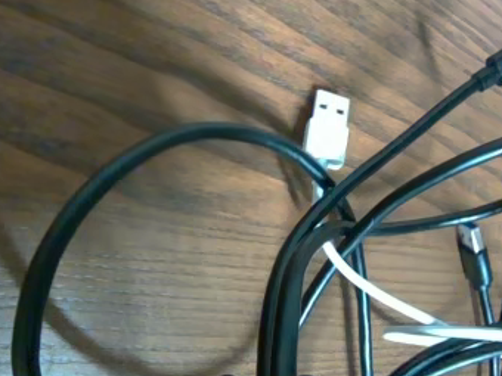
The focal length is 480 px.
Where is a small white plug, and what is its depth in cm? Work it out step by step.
Position in the image: (328, 130)
Opposite edges: (322, 164), (332, 93)
Size in pixels = √((332 - 322)² + (164 - 93)²) = 72 px
Real size ≈ 2.5 cm
Distance = focal length · real size / size in pixels = 480 · 2.5 / 72 = 16.7 cm
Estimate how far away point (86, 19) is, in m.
0.12
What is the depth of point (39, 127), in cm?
11.9
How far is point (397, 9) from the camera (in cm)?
18.3
